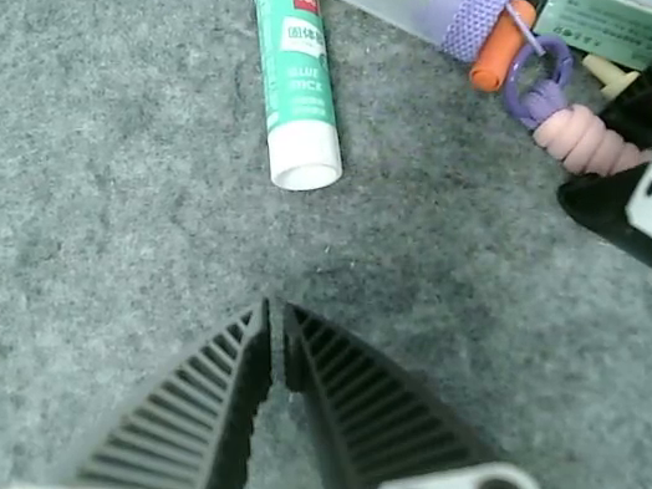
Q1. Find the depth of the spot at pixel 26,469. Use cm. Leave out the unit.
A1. 14.7

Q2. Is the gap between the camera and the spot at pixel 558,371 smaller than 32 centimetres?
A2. yes

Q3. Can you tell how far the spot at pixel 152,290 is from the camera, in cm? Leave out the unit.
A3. 15.8

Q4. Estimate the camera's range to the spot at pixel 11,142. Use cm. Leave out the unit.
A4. 16.9

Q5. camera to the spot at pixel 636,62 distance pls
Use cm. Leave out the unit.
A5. 16.3

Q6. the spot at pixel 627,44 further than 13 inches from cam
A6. no

